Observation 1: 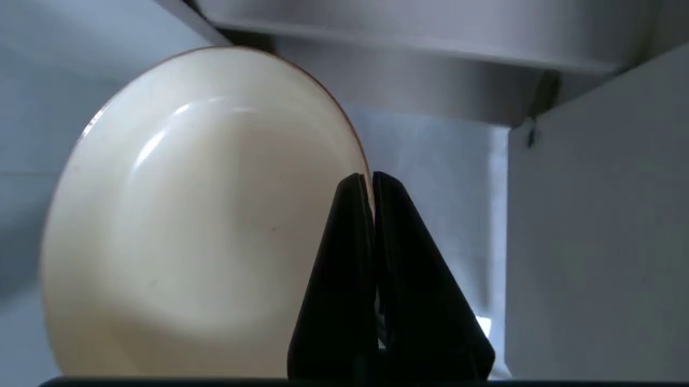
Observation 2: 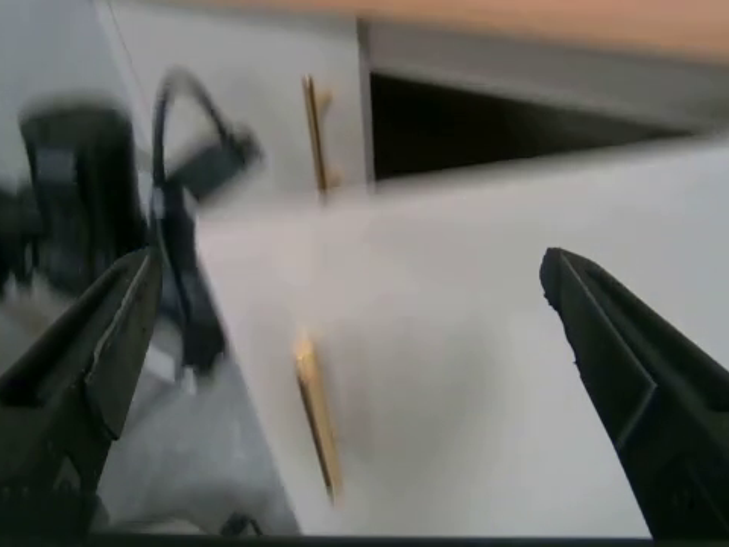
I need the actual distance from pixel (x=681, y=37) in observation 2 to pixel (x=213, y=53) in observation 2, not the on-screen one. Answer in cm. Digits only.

43.7

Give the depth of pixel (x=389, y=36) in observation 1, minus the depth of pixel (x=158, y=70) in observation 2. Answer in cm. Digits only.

-31.6

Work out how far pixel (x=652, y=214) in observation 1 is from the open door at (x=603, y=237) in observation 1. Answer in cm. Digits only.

5.9

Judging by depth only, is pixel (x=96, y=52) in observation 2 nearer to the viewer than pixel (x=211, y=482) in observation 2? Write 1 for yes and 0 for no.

1

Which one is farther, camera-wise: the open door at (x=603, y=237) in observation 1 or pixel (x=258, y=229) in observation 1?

open door at (x=603, y=237) in observation 1

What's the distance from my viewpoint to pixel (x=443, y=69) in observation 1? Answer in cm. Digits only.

55.3

